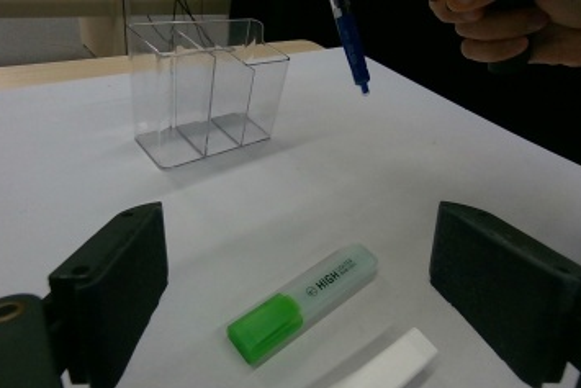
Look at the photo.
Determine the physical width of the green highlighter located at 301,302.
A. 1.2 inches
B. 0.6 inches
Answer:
A.
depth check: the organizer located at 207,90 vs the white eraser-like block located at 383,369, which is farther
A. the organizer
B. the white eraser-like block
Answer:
A.
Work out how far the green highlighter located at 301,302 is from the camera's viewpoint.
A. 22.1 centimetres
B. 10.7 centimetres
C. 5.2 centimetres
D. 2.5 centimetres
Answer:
A.
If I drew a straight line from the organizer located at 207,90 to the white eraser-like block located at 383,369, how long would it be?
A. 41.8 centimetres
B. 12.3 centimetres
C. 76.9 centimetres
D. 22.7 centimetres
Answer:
D.
